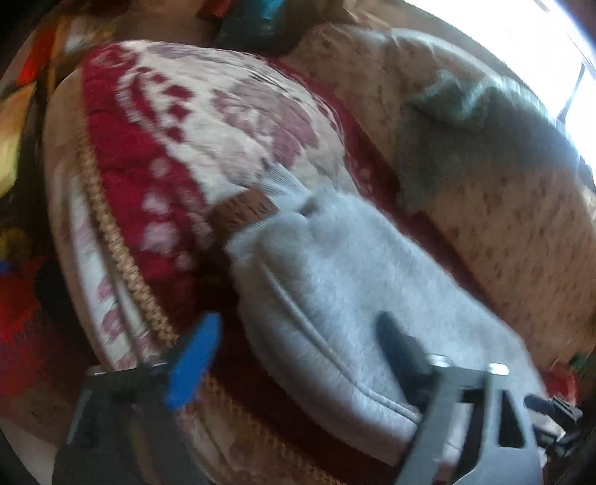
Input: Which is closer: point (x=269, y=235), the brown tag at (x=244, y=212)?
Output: point (x=269, y=235)
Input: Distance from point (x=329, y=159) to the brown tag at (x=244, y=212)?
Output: 0.245 m
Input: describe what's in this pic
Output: A grey piece of fabric or clothing with a brown tag lies on a red and cream patterned cover, with gripper parts along the bottom edge and a bright area at the top right.
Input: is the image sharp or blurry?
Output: It's fairly blurry overall, with soft edges and little fine detail.
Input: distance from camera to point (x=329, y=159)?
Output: 0.345 m
